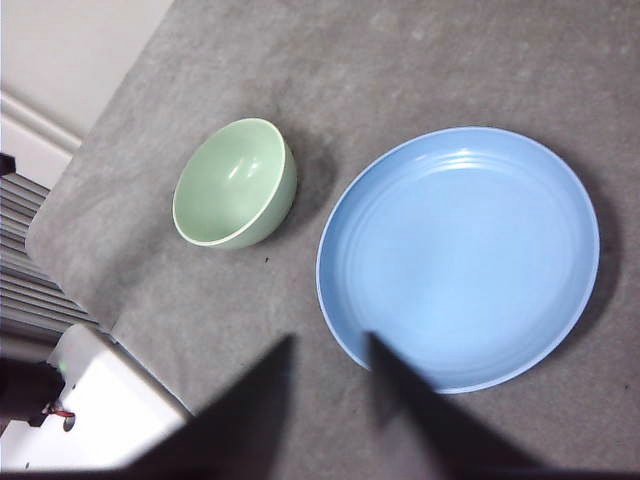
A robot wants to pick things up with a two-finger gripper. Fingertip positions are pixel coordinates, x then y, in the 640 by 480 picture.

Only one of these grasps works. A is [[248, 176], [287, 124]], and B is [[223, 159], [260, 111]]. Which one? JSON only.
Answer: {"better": "A", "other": "finger_hits_object"}

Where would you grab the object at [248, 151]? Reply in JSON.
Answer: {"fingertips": [[253, 175], [287, 128]]}

